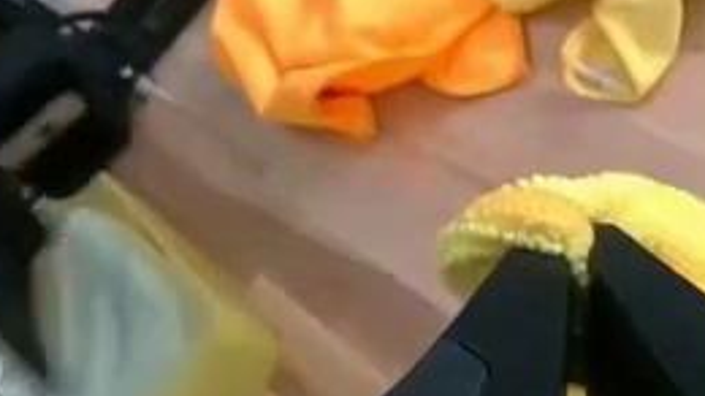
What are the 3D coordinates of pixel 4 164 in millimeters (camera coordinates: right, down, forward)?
(-112, -12, 310)

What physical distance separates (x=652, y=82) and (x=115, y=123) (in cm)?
27.5

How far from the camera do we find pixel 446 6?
0.540 meters

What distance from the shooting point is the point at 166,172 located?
64.3cm

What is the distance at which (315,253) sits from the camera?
20.95 inches

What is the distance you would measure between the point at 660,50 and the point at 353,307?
0.219 meters

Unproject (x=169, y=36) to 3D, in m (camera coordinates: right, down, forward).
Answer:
(-0.140, -0.128, 0.711)

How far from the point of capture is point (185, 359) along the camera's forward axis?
1.544 feet

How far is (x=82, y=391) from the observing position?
500 mm

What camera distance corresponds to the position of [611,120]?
459mm

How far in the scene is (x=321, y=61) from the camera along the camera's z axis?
0.564 m

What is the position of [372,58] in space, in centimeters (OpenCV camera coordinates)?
(1.4, -8.5, 53.1)

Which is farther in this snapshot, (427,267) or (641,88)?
(427,267)

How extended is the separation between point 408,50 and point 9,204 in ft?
0.931

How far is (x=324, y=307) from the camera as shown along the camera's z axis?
1.674 ft

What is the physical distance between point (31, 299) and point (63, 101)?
6.5 centimetres

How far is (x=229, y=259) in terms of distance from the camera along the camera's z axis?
569 millimetres

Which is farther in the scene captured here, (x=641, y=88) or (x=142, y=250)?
(x=142, y=250)

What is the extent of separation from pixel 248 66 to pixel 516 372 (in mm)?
548

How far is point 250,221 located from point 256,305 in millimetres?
60
